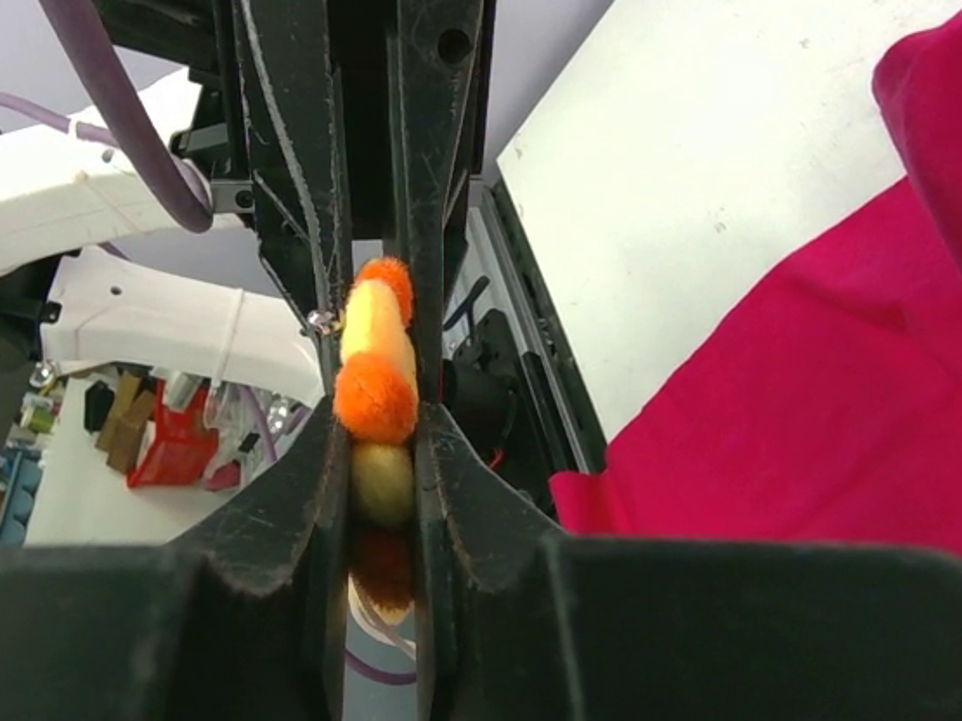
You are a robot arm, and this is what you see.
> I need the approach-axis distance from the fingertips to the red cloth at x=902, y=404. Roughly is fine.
Approximately 4 in
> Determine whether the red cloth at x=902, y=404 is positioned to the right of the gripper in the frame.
Yes
